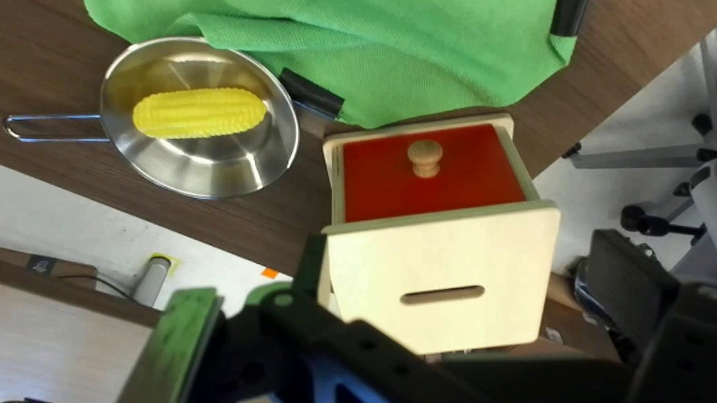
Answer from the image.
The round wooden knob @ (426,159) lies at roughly 0.325 m from the camera.
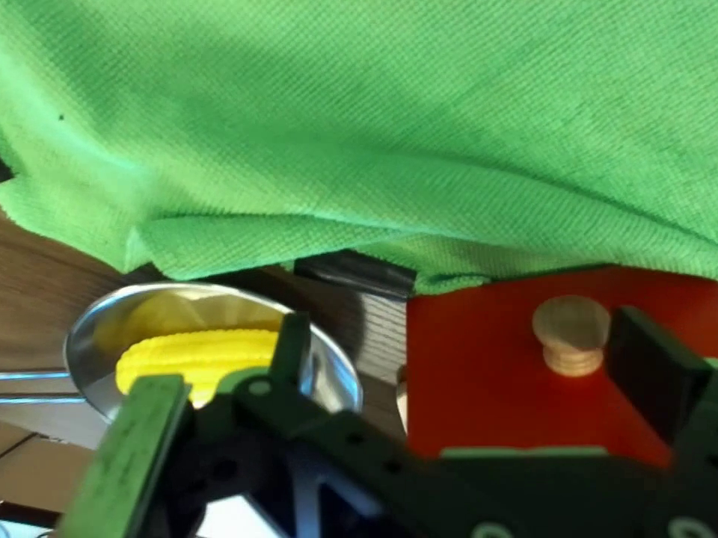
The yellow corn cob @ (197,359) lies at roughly 0.245 m from the camera.
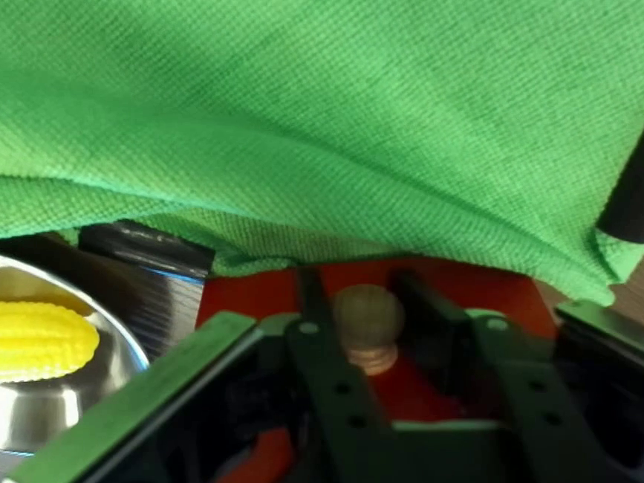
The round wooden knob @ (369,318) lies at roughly 0.167 m from the camera.
